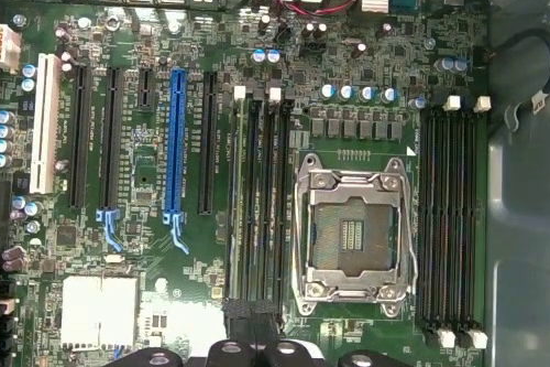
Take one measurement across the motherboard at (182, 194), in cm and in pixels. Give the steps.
Real size ≈ 30.7 cm
Opposite edges: (13, 194), (484, 195)
Size in pixels = √((484 - 13)² + (195 - 194)²) = 471 px
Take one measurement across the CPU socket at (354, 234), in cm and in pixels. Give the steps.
Real size ≈ 8.4 cm
Opposite edges: (353, 302), (356, 171)
Size in pixels = √((356 - 353)² + (302 - 171)²) = 131 px
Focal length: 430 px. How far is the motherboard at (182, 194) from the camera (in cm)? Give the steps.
Depth = focal length · real size / size in pixels = 430 · 30.7 / 471 = 28.0 cm
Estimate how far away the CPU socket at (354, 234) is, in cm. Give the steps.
Depth = focal length · real size / size in pixels = 430 · 8.4 / 131 = 27.6 cm
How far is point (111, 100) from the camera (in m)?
0.272
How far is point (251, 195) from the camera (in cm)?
28.0
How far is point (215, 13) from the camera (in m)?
0.287
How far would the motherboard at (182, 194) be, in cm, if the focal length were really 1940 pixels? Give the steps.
Depth = focal length · real size / size in pixels = 1940 · 30.7 / 471 = 126.5 cm
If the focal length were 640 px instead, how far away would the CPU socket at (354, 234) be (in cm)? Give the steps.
Depth = focal length · real size / size in pixels = 640 · 8.4 / 131 = 41.0 cm
